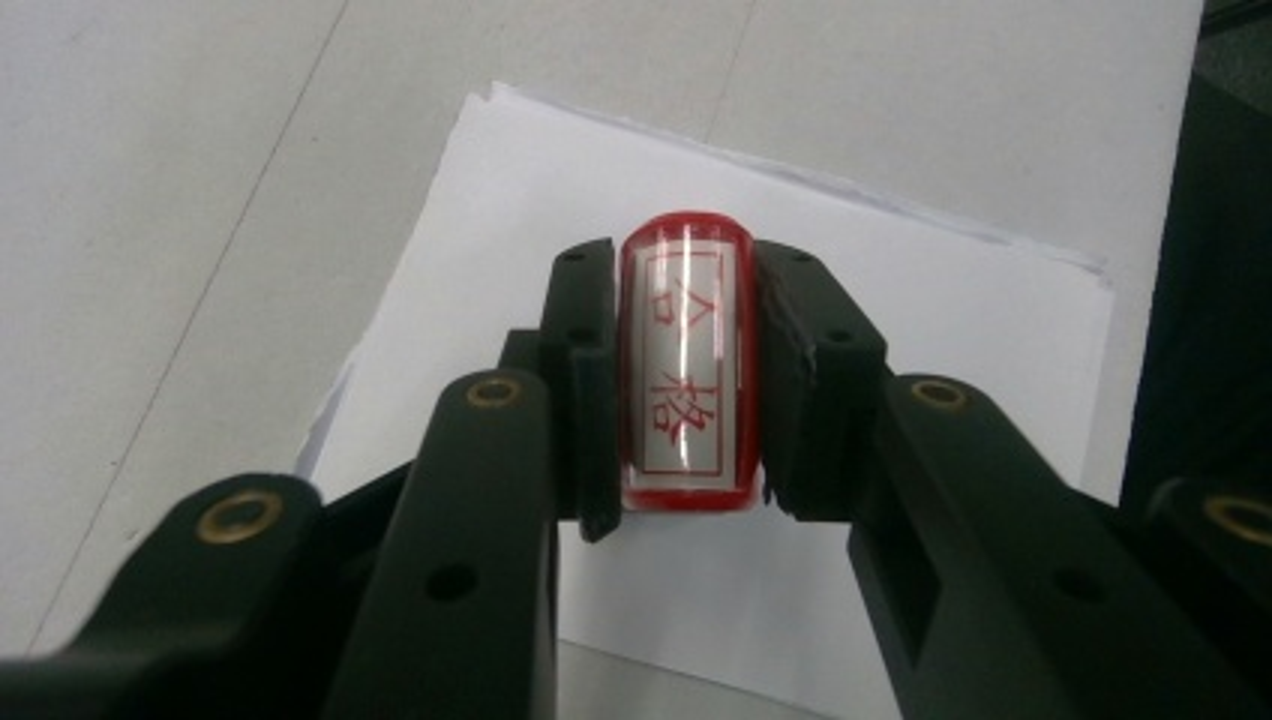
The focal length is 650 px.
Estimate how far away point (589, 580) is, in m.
0.126
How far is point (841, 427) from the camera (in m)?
0.085
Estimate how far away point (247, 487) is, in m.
0.065
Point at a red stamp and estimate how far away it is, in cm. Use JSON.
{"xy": [688, 367], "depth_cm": 10.2}
